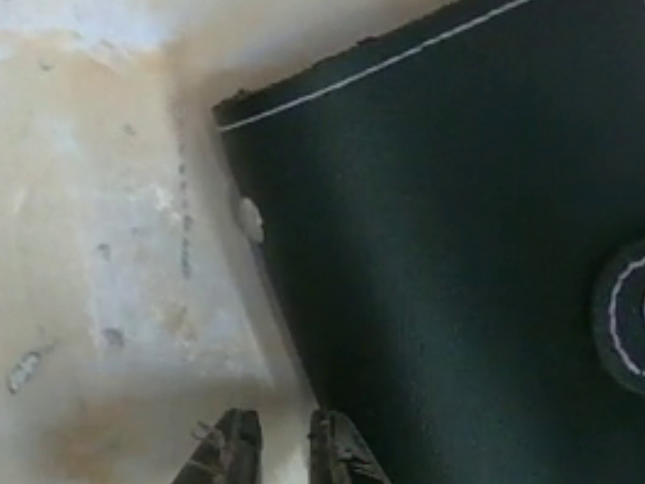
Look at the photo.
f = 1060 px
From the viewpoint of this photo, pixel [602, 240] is 158 mm away.
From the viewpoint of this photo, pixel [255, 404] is 153 mm away.
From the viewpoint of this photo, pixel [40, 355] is 139 mm away.
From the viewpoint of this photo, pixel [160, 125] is 145 mm away.
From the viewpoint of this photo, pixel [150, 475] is 146 mm away.
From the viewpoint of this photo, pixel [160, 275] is 146 mm away.
